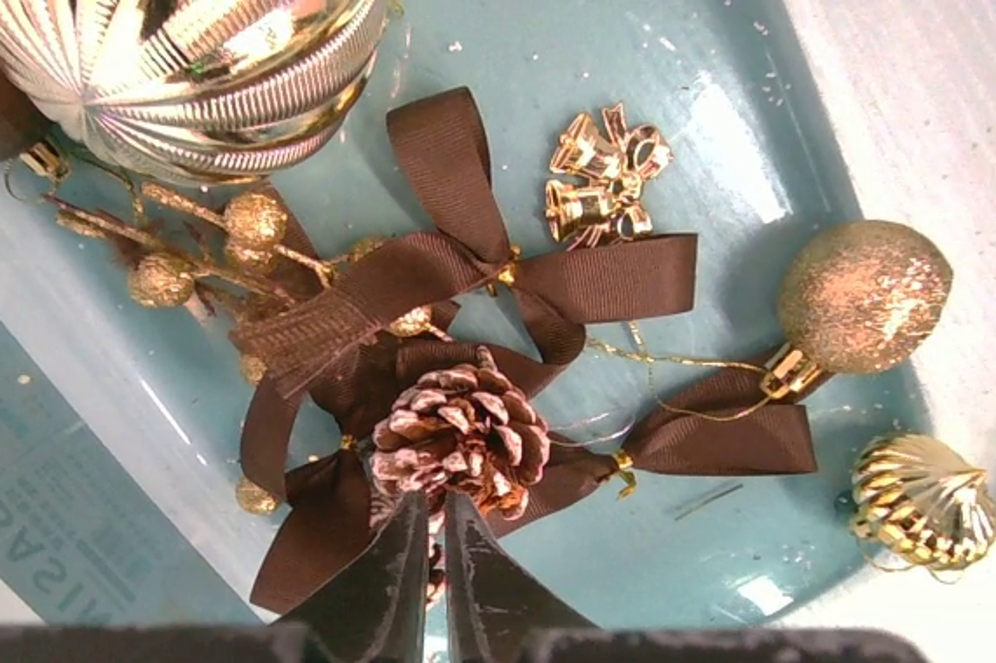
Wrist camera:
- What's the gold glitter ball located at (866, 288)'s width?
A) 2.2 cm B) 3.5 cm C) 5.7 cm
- B
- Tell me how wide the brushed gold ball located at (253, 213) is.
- 1.4 cm
